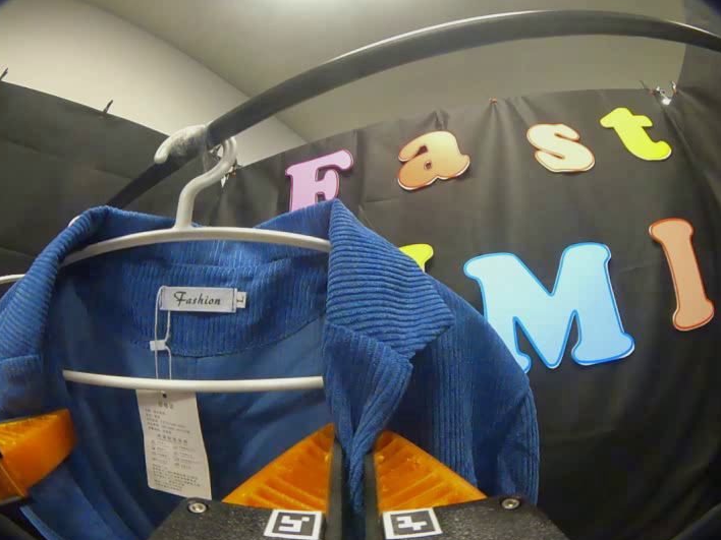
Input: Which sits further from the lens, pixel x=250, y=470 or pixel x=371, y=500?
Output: pixel x=250, y=470
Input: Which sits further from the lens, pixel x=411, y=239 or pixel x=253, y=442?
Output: pixel x=411, y=239
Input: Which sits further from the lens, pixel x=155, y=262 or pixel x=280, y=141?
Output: pixel x=280, y=141
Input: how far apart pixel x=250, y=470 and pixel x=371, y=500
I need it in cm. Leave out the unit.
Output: 12.5
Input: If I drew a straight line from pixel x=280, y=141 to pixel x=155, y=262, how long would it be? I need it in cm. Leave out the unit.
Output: 281.1
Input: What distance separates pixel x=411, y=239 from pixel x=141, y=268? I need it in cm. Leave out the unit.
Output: 73.8
